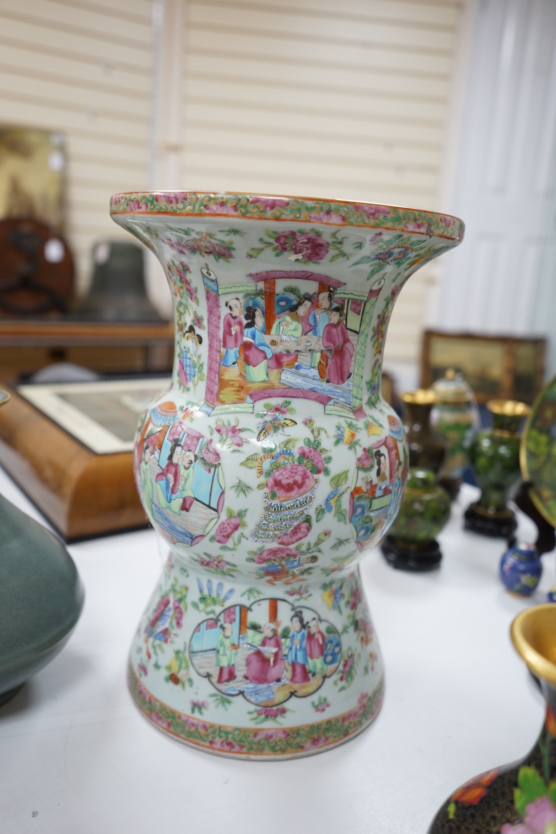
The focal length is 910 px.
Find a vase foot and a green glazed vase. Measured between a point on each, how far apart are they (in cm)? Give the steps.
Vase foot: at (256, 663), depth ≈ 64.5 cm
Green glazed vase: at (497, 469), depth ≈ 102.5 cm
Difference across the image ≈ 28.6 cm
Depth difference = 102.5 - 64.5 = 38.0 cm
Distance = sqrt(difference across the image^2 + depth difference^2) = sqrt(28.6^2 + 38.0^2) = 47.6 cm
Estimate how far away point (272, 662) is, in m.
0.646
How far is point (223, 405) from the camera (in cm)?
62.7
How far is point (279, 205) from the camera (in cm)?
54.0
